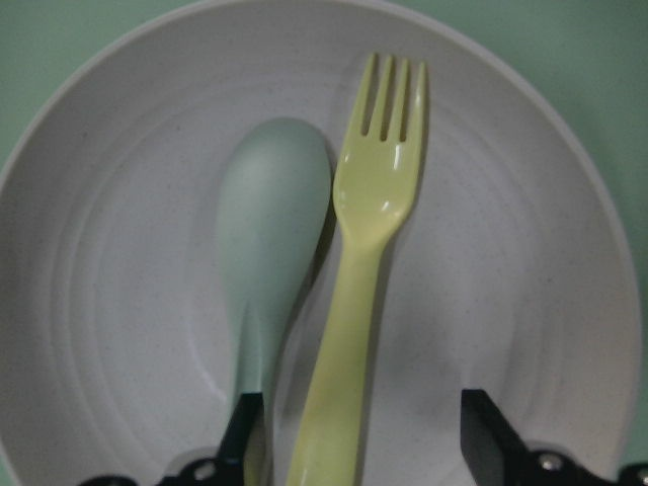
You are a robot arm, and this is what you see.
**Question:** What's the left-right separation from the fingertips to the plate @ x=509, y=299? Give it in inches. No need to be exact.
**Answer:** right: 2 inches

